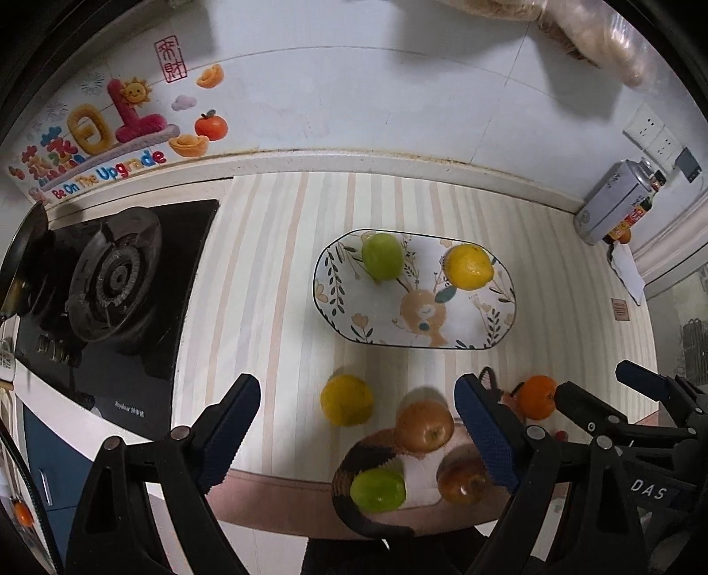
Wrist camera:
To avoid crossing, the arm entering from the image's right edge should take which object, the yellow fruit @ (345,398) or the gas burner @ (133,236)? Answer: the yellow fruit
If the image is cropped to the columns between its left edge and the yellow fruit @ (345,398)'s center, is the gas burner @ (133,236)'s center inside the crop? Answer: yes
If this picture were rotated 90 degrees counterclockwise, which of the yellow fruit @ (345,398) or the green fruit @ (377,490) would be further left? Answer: the yellow fruit
